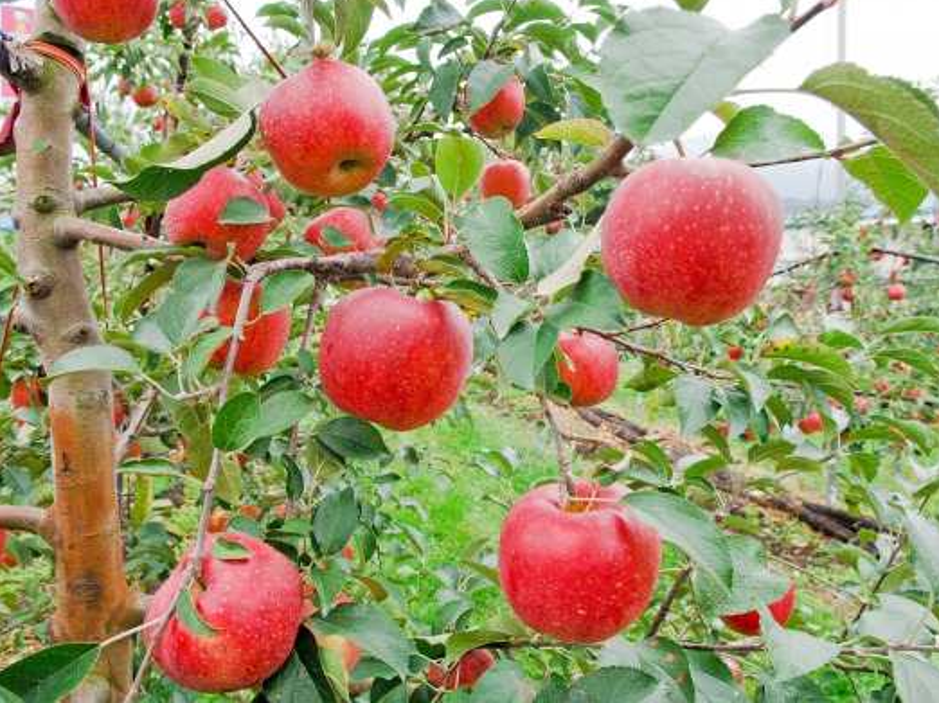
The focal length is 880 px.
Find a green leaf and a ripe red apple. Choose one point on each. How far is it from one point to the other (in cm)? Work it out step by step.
Green leaf: pixel (677, 69), depth ≈ 34.1 cm
Ripe red apple: pixel (691, 238), depth ≈ 45.8 cm
Offset across the image ≈ 6.4 cm
Depth offset = 45.8 - 34.1 = 11.7 cm
Total distance = sqrt(offset across the image^2 + depth offset^2) = sqrt(6.4^2 + 11.7^2) = 13.3 cm
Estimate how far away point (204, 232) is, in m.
0.66
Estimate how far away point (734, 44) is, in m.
0.34
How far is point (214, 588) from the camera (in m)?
0.55
